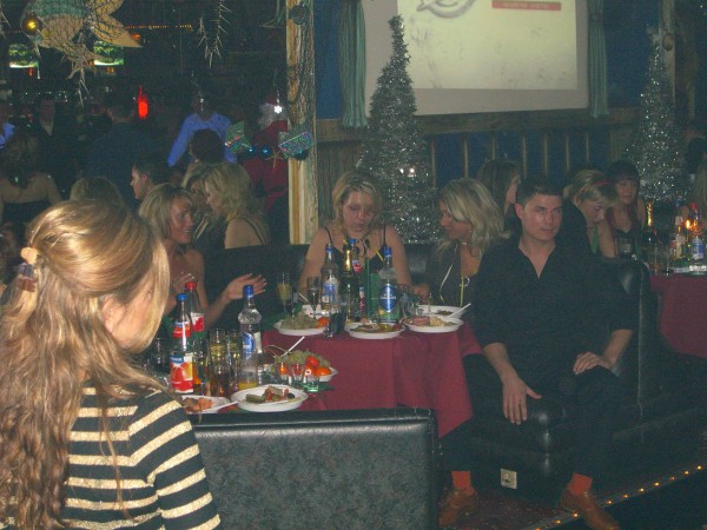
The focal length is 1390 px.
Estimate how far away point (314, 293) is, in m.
5.450
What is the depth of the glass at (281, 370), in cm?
431.9
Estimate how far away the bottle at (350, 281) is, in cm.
533.4
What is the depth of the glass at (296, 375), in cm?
433.7
